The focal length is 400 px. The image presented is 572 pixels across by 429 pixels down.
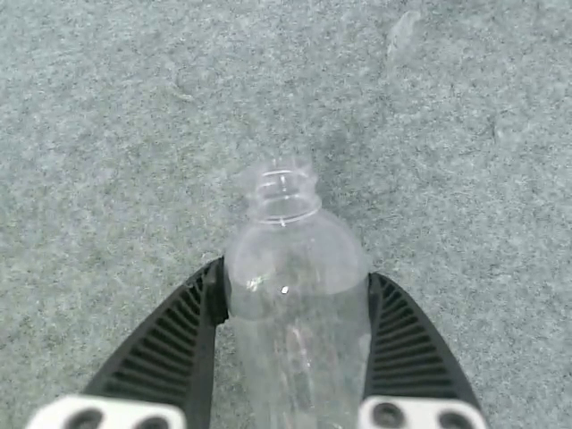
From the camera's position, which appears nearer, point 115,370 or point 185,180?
point 115,370

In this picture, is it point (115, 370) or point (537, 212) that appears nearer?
point (115, 370)

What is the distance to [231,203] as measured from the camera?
0.737 ft

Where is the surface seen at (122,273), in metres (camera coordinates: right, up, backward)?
(-0.088, -0.034, -0.224)

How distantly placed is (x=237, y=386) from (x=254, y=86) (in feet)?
0.545

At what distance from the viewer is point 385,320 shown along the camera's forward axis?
0.107 m

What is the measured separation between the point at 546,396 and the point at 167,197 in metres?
0.216

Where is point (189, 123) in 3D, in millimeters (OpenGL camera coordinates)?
(-55, 52, -238)

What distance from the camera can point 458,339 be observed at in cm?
20.4

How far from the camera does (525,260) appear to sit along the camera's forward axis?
0.211 m

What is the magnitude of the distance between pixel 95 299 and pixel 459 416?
0.201 meters

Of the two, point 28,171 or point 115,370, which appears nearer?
point 115,370

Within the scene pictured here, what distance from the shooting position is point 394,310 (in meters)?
0.111

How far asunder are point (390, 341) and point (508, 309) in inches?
5.46

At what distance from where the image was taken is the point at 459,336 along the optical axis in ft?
0.670

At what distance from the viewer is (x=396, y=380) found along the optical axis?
8.7 cm

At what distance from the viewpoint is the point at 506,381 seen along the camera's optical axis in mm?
196

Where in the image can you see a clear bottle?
[295,313]
